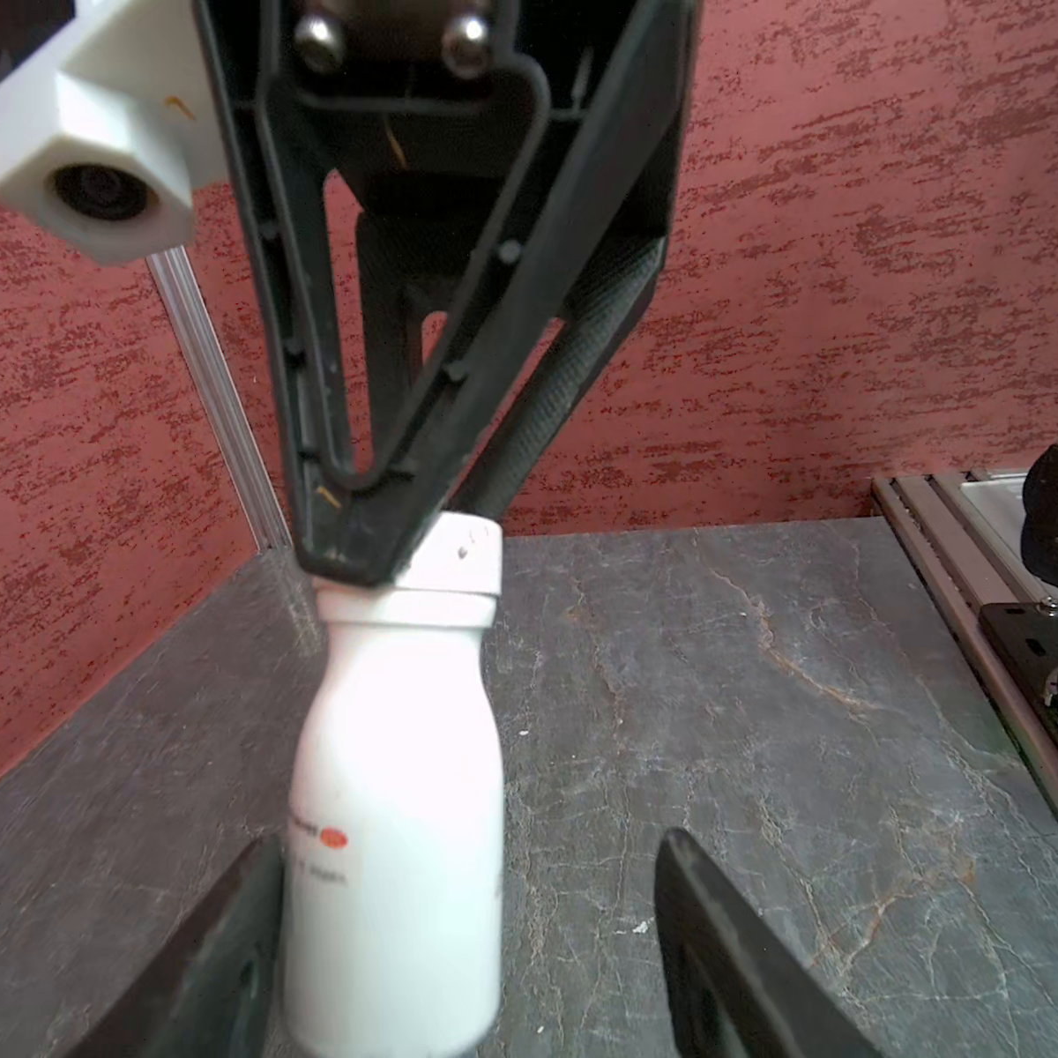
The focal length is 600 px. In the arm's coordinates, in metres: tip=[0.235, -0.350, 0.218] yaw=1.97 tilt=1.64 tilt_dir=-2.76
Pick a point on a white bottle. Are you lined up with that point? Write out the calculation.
White bottle: pixel (396, 802)
Going straight down, the gripper lands at: (463, 870)
Gap right in the picture ≈ -0.005 m
Gap up in the picture ≈ -0.004 m
Picture right, in the arm's axes = (cos(yaw), sin(yaw)) = (cos(1.97), sin(1.97)) = (-0.389, 0.921)
Picture up, in the arm's axes = (-sin(yaw), cos(yaw)) = (-0.921, -0.389)
Move = gap right × picture right + gap up × picture up = -0.005 × (-0.389, 0.921) + (-0.004) × (-0.921, -0.389) = (0.006, -0.003) m
Goal = tip + move = (0.235, -0.350) + (0.006, -0.003) = (0.241, -0.353) m
Distance to move = √(0.006² + (-0.003)²) = 0.007 m
Lined up (within 0.02 m)? 0.007 < 0.02, so yes
